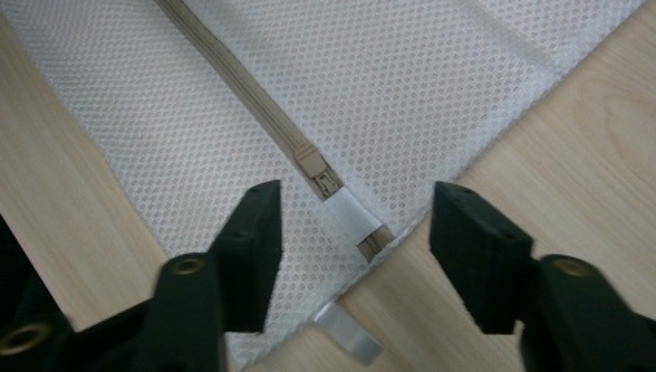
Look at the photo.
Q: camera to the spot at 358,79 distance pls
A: About 6.6 inches
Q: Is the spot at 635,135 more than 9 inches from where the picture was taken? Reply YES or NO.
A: NO
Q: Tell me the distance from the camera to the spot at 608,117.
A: About 6.1 inches
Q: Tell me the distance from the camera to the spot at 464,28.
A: About 6.6 inches
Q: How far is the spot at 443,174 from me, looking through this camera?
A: About 6.2 inches
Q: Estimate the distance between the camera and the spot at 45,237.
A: About 6.6 inches
